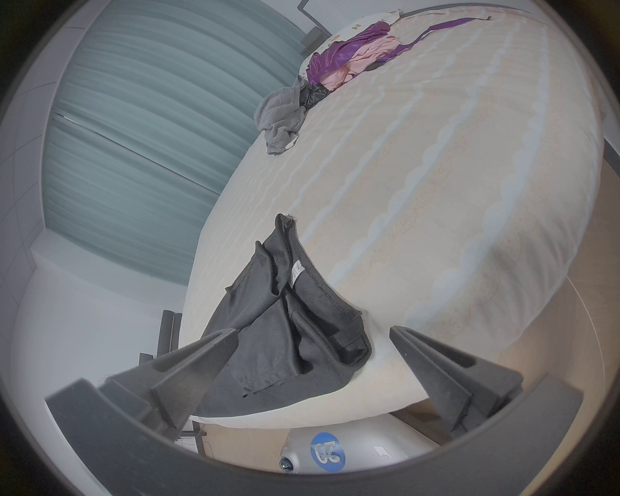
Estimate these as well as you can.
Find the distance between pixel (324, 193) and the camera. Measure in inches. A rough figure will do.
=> Approx. 9 inches.
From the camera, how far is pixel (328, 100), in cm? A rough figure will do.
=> Approx. 35 centimeters.
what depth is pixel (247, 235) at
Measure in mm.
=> Approx. 372 millimeters.
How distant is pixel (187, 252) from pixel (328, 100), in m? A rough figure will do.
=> Approx. 2.25 meters.
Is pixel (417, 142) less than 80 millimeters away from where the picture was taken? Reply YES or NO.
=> NO.
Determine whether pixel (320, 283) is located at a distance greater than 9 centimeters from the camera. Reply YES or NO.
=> YES.
